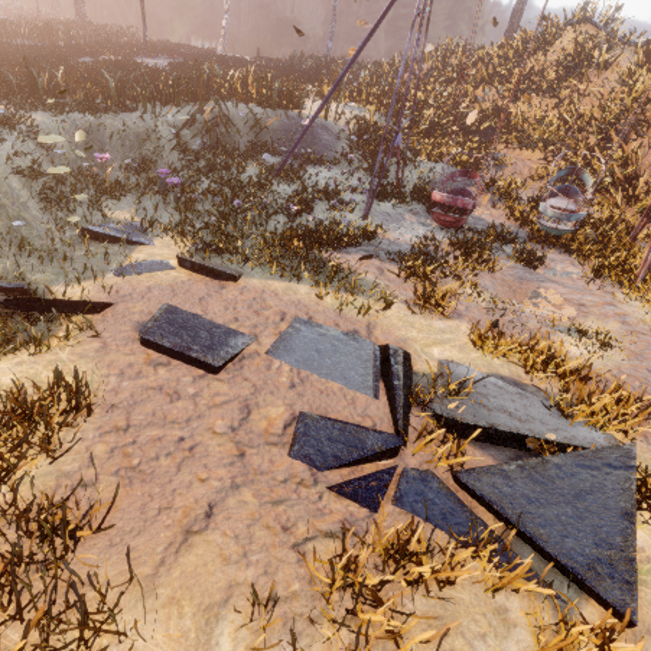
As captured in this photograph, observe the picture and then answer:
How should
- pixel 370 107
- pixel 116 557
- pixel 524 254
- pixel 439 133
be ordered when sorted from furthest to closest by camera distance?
1. pixel 370 107
2. pixel 439 133
3. pixel 524 254
4. pixel 116 557

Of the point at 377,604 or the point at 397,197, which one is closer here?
the point at 377,604

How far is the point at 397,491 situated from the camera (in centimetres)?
464

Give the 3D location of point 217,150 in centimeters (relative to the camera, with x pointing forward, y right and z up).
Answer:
(1583, -363, 568)

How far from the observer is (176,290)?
7.71 metres

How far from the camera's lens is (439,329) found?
7.73 meters

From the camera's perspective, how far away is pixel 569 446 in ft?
17.7

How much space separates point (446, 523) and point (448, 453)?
78 centimetres

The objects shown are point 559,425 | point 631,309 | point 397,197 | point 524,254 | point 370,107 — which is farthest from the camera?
point 370,107

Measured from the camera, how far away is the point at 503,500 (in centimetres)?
451

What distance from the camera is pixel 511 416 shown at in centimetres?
567

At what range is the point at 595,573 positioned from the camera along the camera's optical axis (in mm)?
3907

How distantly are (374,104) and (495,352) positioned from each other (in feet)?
62.1

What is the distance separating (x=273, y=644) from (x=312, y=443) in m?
2.38

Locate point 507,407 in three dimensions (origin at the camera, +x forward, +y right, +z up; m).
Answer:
(5.88, 2.26, -1.06)

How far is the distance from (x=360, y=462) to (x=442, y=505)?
94 cm

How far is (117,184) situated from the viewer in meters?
11.8

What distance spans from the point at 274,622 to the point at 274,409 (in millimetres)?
2833

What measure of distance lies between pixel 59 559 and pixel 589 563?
442cm

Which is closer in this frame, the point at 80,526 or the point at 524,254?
the point at 80,526

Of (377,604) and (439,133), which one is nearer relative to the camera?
(377,604)

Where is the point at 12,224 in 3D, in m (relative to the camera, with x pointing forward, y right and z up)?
(8.61, -5.94, 1.89)

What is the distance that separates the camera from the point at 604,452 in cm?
489
